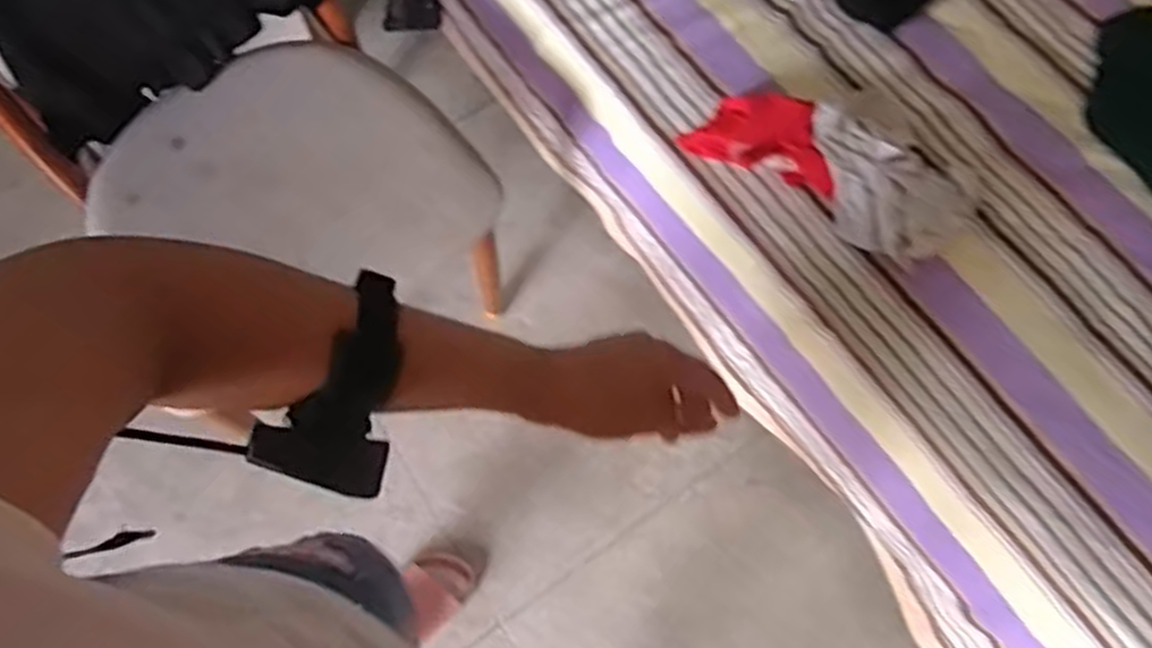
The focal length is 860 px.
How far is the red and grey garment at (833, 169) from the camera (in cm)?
111.1
